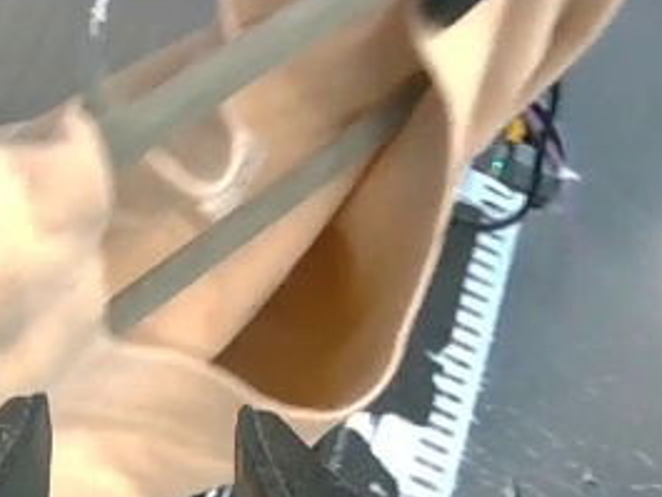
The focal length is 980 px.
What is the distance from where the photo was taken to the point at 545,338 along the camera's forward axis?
2.001ft

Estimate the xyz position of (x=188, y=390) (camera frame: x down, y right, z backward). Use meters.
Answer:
(0.037, -0.037, -0.248)

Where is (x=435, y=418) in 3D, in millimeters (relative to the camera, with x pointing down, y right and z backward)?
(95, 57, -562)

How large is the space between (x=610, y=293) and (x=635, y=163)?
0.329 feet

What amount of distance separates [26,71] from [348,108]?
0.35m

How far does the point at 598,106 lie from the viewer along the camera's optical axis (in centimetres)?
69.8

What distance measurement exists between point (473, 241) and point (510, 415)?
108 mm

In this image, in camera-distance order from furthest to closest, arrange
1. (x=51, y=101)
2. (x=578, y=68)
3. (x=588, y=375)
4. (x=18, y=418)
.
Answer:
(x=578, y=68) → (x=588, y=375) → (x=51, y=101) → (x=18, y=418)

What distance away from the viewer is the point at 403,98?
0.846 ft

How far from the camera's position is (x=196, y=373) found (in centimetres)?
24.4

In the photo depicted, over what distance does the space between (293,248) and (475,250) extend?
35.9 cm

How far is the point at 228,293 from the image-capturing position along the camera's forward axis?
258mm

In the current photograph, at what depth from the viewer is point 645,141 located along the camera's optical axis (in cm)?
70.2

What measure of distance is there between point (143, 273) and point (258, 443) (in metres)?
0.12

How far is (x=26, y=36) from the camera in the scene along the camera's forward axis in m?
0.56

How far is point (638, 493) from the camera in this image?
0.59 m

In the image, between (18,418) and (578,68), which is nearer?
(18,418)

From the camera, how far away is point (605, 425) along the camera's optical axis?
60.2cm

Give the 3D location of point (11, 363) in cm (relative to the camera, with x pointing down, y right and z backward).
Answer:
(2.3, -6.5, -19.2)

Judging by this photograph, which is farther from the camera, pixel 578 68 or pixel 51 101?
pixel 578 68

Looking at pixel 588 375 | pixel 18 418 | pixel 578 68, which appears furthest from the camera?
pixel 578 68

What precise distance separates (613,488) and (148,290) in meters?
0.43
